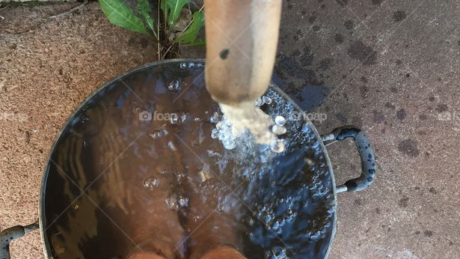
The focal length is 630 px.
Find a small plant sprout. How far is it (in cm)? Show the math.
Pixel: (168, 10)
Opposite edges: (111, 23), (201, 8)
Span in the image = √((201 - 111)² + (23 - 8)²) = 91 px
Real span ≈ 12.7 cm
Distance = focal length × real span / span in the image = 630 × 12.7 / 91 = 87.9 cm
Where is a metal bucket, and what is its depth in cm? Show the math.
Pixel: (265, 188)
Opposite edges: (47, 167), (373, 179)
Span in the image = √((373 - 47)² + (179 - 167)²) = 326 px
Real span ≈ 43.9 cm
Distance = focal length × real span / span in the image = 630 × 43.9 / 326 = 84.8 cm
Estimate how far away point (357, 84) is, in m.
0.923
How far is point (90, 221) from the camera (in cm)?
85.6
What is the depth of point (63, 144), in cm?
83.2
